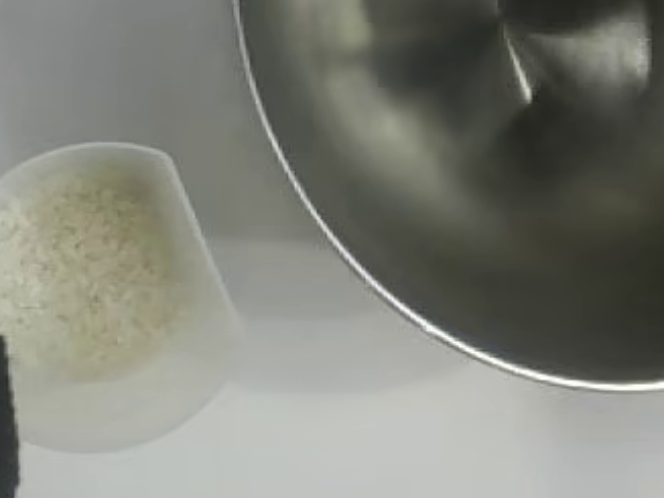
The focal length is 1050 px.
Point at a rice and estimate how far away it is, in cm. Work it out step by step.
Pixel: (78, 285)
Opposite edges: (53, 176), (99, 378)
Size in the image = √((99 - 53)² + (378 - 176)²) = 207 px
Real size ≈ 5.9 cm
Depth = focal length · real size / size in the image = 1050 · 5.9 / 207 = 29.9 cm
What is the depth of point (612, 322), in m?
0.30
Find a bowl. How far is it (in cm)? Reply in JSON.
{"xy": [145, 403], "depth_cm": 30.4}
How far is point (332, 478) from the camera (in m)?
0.34
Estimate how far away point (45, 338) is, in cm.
29.8
